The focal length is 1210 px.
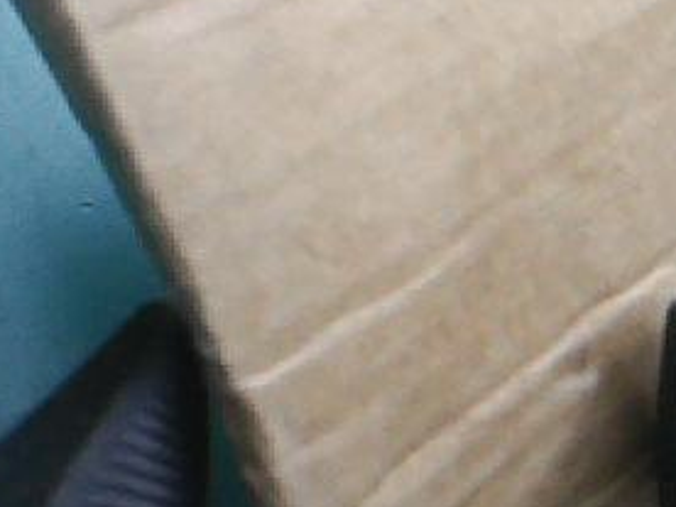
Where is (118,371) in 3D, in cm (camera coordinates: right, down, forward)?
(-1.8, 0.9, 10.4)

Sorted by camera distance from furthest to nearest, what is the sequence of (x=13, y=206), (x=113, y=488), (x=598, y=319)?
1. (x=13, y=206)
2. (x=598, y=319)
3. (x=113, y=488)

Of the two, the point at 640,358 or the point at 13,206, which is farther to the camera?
the point at 13,206

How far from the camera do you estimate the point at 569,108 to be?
0.392 ft

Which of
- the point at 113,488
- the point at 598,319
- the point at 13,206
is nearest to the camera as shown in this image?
the point at 113,488

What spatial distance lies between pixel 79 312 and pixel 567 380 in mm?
210

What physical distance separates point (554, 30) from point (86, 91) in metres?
0.047

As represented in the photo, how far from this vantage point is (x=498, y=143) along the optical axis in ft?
0.379

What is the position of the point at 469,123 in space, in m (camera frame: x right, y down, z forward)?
(0.012, -0.012, 0.113)

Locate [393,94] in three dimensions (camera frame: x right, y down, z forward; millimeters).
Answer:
(5, -14, 108)

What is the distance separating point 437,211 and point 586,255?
0.020 meters

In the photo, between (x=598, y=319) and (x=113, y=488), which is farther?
(x=598, y=319)

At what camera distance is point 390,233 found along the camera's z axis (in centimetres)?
11.1

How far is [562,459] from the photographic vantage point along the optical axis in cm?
12.6

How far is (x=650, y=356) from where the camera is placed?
0.130 metres

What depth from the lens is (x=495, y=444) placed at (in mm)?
121

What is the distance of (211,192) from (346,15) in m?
0.020

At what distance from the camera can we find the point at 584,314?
12.4 centimetres

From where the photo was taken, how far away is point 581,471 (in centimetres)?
12.8

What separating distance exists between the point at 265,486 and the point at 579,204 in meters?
0.041

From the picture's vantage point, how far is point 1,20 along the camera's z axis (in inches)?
13.14

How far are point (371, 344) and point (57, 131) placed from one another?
0.766 feet
